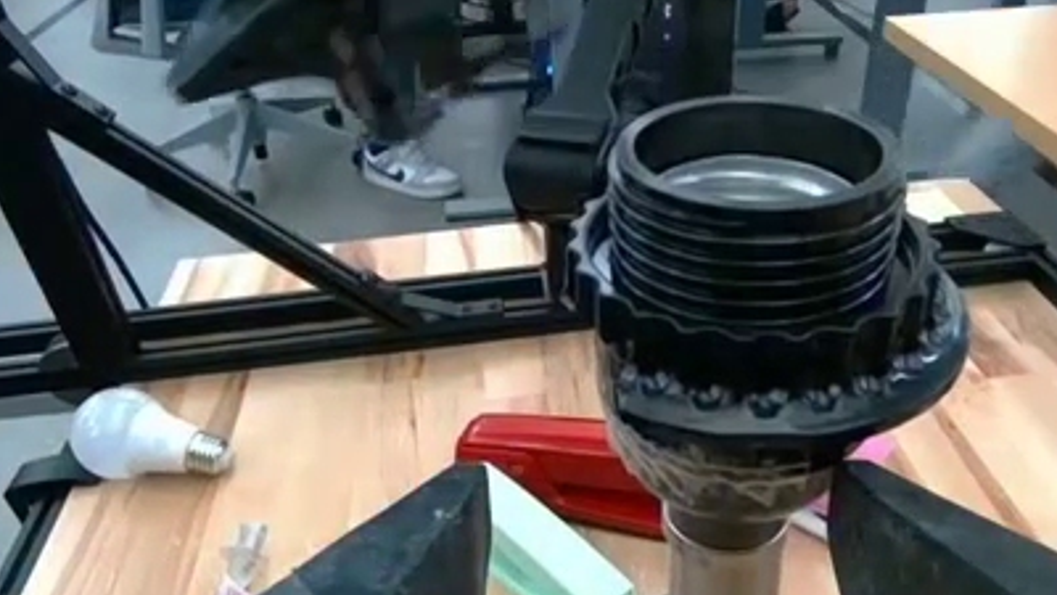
Check whether the width of the lightbulb is under 8 cm. (Y/N)
Y.
Whats the length of the lightbulb
No need to be exact.
8 cm.
distance from camera to the lightbulb? No need to be exact.
52 cm.
